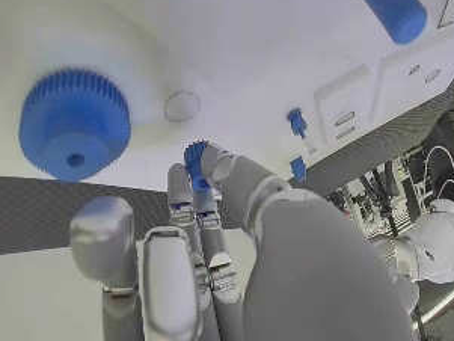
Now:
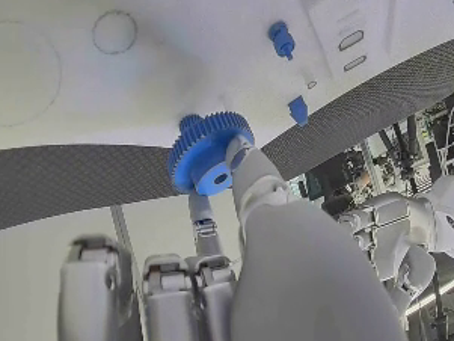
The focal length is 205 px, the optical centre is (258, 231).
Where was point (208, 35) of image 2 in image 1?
[247, 117]
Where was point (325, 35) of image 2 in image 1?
[327, 117]
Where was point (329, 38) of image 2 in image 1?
[329, 118]
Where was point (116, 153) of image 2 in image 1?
[145, 196]
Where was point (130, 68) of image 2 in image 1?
[185, 134]
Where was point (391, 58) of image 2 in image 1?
[373, 124]
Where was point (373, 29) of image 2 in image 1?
[362, 109]
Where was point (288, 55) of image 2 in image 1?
[301, 134]
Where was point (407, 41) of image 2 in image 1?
[387, 111]
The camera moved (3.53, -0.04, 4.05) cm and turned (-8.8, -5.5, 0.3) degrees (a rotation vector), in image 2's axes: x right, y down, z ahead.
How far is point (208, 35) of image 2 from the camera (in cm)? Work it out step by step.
In image 1: (247, 117)
Lens distortion: too large to triangulate
Estimated depth ≈ 10.1 cm
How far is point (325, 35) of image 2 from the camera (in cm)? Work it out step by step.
In image 1: (327, 117)
Lens distortion: too large to triangulate
Estimated depth ≈ 12.6 cm
